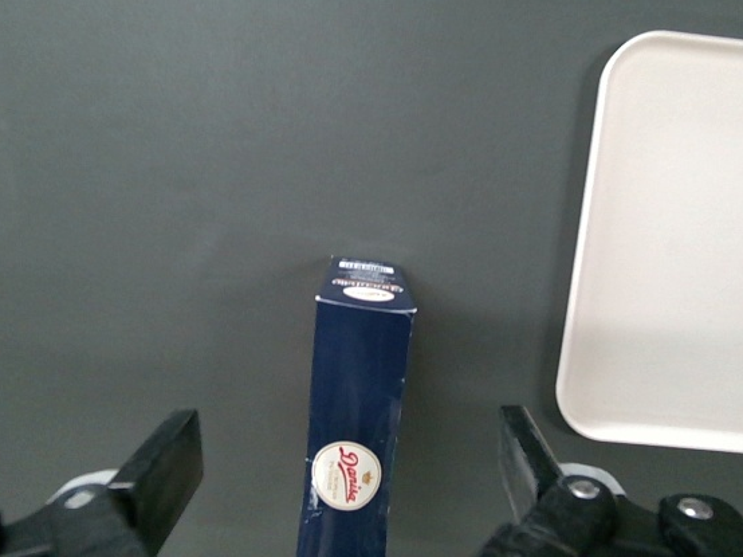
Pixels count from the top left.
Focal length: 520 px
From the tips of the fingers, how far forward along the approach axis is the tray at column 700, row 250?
16.1cm

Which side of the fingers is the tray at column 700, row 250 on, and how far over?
Right: 21.0cm

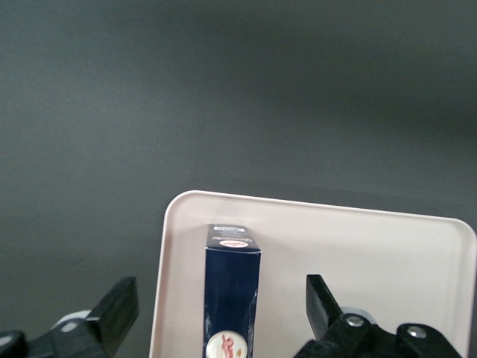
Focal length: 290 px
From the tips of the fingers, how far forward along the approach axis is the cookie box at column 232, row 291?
5.2cm

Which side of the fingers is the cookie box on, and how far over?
Right: 0.6cm

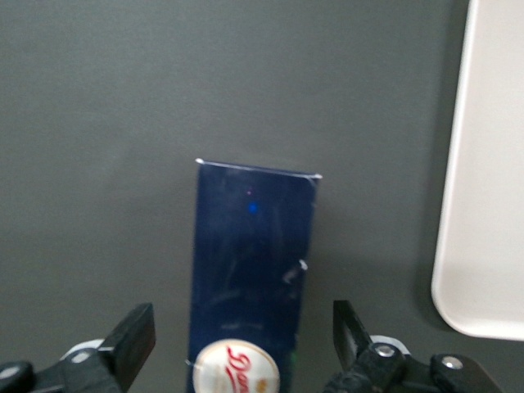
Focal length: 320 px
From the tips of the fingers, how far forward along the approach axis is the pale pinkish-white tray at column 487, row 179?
5.7cm

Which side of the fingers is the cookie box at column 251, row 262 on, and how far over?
Right: 0.6cm

